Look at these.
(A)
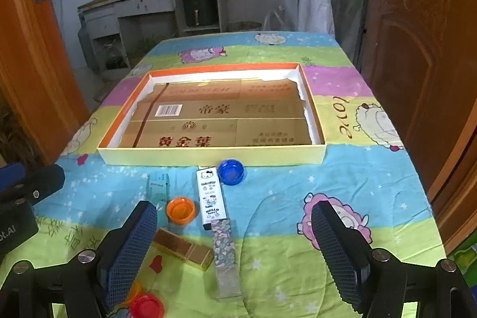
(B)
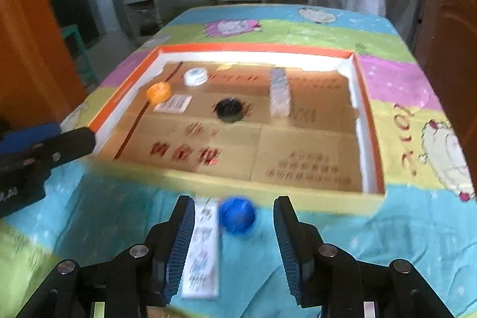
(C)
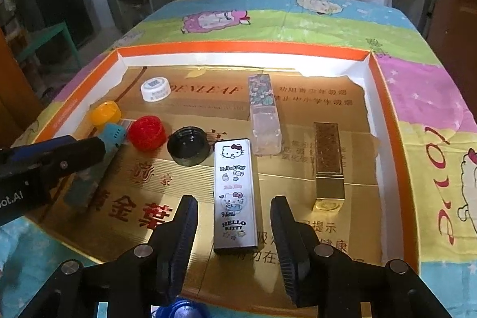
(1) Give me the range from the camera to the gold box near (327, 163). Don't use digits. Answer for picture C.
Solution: Fifteen centimetres
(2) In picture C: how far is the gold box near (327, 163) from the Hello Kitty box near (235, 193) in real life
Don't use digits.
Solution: Six centimetres
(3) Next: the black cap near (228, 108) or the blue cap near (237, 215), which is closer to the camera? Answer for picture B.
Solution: The blue cap
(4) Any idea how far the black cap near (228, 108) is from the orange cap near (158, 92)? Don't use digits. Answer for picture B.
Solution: Ten centimetres
